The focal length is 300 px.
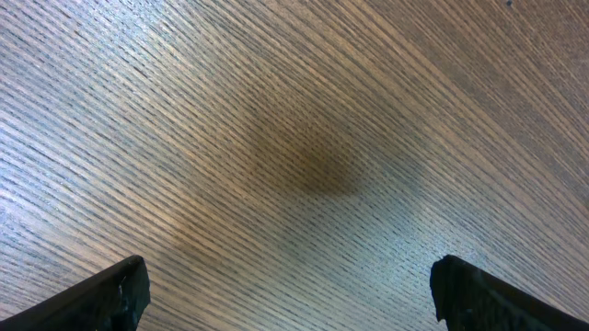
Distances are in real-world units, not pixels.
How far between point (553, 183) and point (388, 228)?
8.2cm

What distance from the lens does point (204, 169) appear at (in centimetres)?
10.9

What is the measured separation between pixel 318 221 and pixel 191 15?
0.087m

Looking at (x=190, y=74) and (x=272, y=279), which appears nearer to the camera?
(x=190, y=74)

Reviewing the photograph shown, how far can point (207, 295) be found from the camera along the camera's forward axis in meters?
0.122

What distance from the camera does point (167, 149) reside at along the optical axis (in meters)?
0.105

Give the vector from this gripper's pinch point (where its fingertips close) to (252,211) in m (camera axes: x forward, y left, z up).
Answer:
(0.021, 0.016, 0.016)

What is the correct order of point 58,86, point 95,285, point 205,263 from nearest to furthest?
point 95,285 → point 58,86 → point 205,263

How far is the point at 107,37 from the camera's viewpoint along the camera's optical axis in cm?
9.3

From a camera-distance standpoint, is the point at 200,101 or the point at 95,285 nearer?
the point at 95,285

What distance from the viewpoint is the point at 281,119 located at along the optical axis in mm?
109

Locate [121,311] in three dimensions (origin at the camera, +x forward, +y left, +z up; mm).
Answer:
(81, 48, -40)

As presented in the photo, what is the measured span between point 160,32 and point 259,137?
1.84 inches

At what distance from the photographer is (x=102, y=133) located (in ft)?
0.329

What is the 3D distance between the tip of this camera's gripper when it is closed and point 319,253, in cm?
3.2

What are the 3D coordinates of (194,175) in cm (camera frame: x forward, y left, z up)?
(10.9, 3.7, -0.3)

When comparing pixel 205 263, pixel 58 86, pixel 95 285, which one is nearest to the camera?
pixel 95 285

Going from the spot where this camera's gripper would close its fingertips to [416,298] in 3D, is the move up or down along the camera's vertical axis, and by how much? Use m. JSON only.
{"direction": "down", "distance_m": 0.029}

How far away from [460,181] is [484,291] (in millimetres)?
65

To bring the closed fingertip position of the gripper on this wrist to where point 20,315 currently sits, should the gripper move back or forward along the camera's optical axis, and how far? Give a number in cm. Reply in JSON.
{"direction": "back", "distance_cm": 3.6}

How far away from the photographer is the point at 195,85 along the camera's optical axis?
0.101m

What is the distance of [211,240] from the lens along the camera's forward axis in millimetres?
116

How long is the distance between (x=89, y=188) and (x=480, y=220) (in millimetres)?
161

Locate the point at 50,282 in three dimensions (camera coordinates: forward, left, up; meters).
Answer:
(0.110, 0.091, -0.043)

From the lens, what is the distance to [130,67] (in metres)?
0.096

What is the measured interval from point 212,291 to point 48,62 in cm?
9.9

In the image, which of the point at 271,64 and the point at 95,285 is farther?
the point at 271,64
